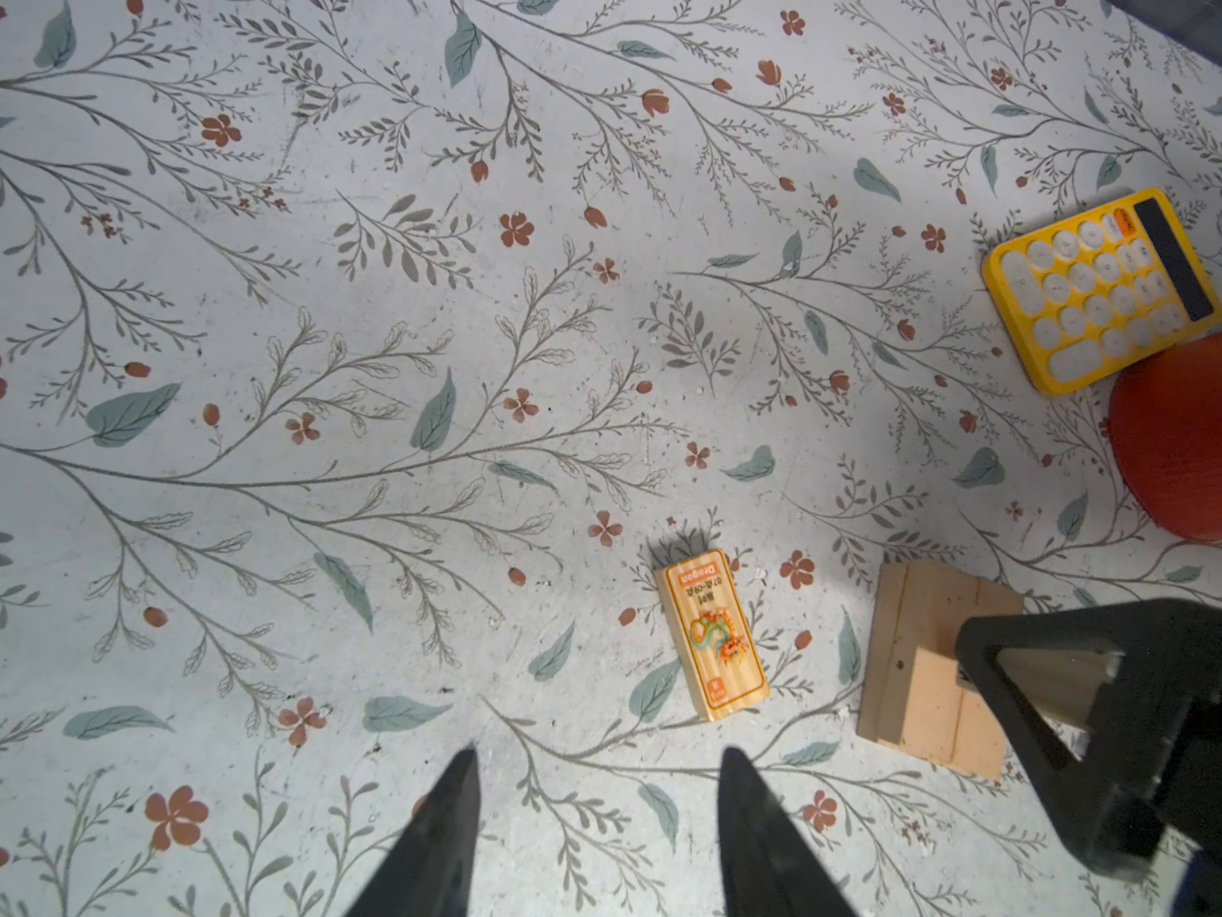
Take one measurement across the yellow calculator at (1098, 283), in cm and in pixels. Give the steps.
Actual size ≈ 8.5 cm
Endpoints: (1068, 219), (1134, 361)
Apparent size = √((1134 − 1068)² + (361 − 219)²) = 157 px
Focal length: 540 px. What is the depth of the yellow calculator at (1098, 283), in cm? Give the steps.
Distance from the camera = focal length × actual size / apparent size = 540 × 8.5 / 157 = 29.2 cm
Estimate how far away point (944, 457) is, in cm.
27.8
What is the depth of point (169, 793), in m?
0.184
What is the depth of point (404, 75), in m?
0.251
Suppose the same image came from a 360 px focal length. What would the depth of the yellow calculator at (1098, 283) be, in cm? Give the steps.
Distance from the camera = focal length × actual size / apparent size = 360 × 8.5 / 157 = 19.5 cm
